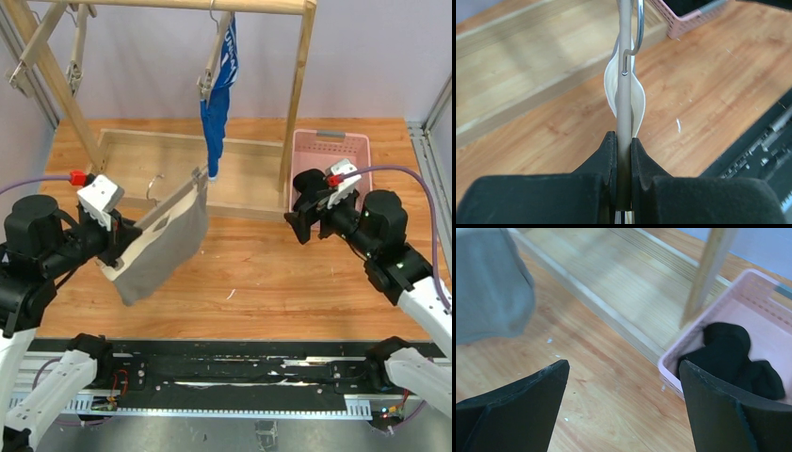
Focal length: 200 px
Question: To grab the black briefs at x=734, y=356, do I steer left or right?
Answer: Right, judging by the image.

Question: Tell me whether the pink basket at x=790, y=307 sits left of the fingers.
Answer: Nope

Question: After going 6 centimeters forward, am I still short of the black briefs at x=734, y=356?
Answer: Yep

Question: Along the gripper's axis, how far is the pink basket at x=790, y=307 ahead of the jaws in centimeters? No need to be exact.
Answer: It's 22 centimeters.

